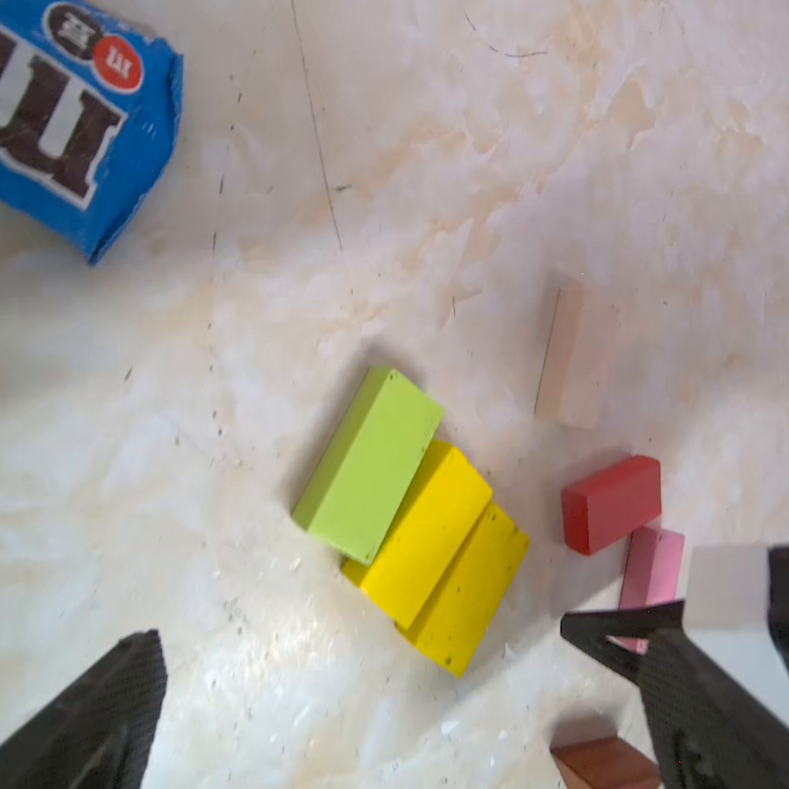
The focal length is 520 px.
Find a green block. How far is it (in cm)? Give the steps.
Position in the image: (383, 437)
Edges: (330, 442), (409, 483)
Span in pixels = √((409 − 330)² + (483 − 442)²) = 89 px
Real span ≈ 3.2 cm
Depth = focal length × real span ÷ span in pixels = 520 × 3.2 ÷ 89 = 18.7 cm
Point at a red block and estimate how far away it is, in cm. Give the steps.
Position in the image: (611, 501)
Edges: (598, 473), (627, 535)
Span in pixels = √((627 − 598)² + (535 − 473)²) = 68 px
Real span ≈ 3.4 cm
Depth = focal length × real span ÷ span in pixels = 520 × 3.4 ÷ 68 = 26.0 cm
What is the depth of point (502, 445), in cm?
23.5
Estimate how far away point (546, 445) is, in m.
0.25
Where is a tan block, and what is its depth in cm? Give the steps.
Position in the image: (585, 326)
Edges: (565, 425), (593, 290)
Span in pixels = √((593 − 565)² + (425 − 290)²) = 138 px
Real span ≈ 6.6 cm
Depth = focal length × real span ÷ span in pixels = 520 × 6.6 ÷ 138 = 24.9 cm
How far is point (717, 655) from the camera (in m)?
0.14
